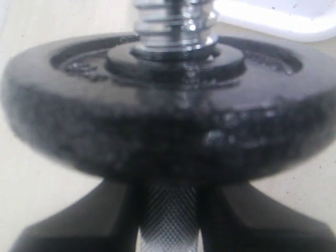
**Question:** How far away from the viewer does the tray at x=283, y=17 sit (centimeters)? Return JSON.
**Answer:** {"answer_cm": 18.9}

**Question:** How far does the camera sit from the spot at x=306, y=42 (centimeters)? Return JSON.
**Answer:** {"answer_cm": 17.9}

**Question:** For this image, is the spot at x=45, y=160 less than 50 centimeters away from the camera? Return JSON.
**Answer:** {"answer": true}

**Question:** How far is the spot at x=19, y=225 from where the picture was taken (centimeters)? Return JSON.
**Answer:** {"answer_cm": 30.7}

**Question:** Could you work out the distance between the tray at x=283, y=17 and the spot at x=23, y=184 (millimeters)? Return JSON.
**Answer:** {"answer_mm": 329}

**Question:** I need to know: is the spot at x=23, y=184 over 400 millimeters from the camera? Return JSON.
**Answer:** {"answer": false}

